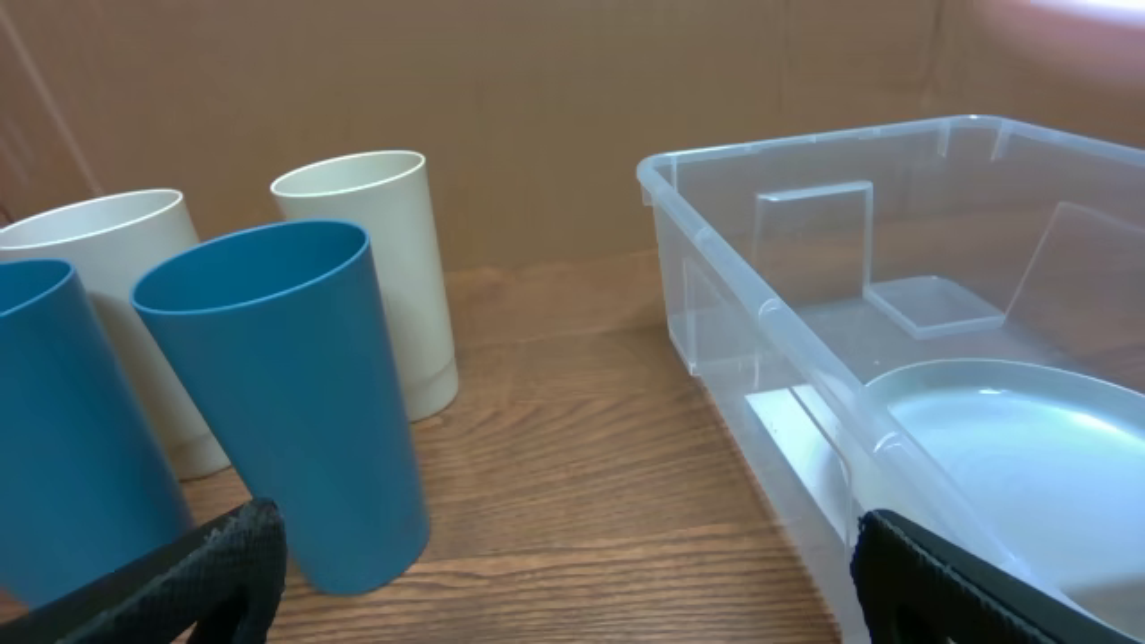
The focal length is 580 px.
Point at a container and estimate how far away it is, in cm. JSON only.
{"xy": [904, 260], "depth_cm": 47.0}
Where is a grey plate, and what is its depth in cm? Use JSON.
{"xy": [1027, 428], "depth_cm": 31.0}
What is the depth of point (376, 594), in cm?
28.2
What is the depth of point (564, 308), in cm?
52.1
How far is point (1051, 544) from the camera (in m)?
0.264
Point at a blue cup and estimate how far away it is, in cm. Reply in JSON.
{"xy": [256, 305], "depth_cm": 19.9}
